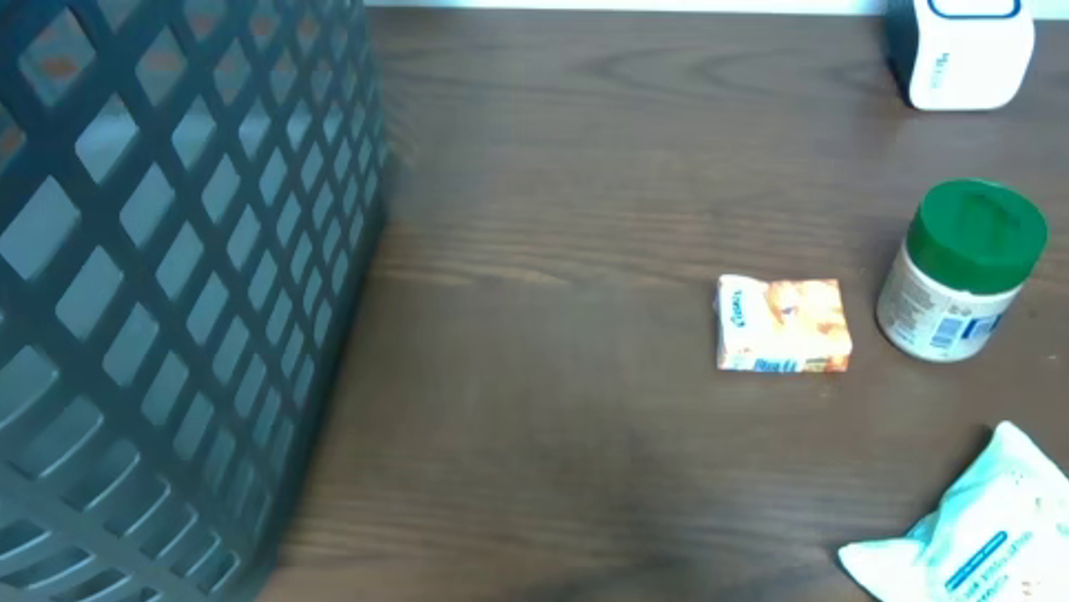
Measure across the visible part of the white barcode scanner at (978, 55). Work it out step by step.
Real span ~ 10.7 cm
Opposite edges: (888, 55), (1030, 55)
Span in the image = 1030 - 888 = 142 px
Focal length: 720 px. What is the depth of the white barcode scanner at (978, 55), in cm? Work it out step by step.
Distance from the camera = focal length * real span / span in the image = 720 * 10.7 / 142 = 54.3 cm
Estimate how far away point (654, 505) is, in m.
0.365
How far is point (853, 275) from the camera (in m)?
0.461
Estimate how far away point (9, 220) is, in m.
0.164
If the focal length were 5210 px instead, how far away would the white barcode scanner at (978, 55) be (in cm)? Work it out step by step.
Distance from the camera = focal length * real span / span in the image = 5210 * 10.7 / 142 = 392.6 cm
